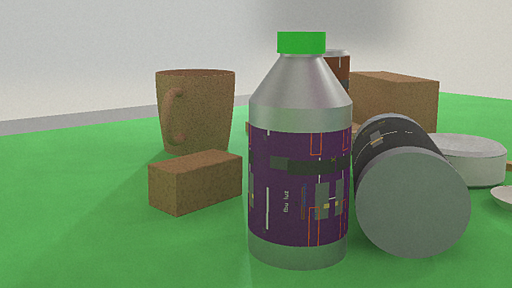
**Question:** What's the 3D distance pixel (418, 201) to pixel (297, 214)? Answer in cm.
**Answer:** 7.7 centimetres

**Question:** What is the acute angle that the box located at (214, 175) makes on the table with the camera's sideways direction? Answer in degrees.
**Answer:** 47 degrees

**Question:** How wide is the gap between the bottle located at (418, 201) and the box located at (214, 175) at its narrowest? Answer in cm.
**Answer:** 9.2 centimetres

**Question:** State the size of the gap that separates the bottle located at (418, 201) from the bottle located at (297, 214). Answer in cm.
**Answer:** 0.4 centimetres

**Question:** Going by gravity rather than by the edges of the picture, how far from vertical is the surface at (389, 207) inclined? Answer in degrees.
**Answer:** 0 degrees

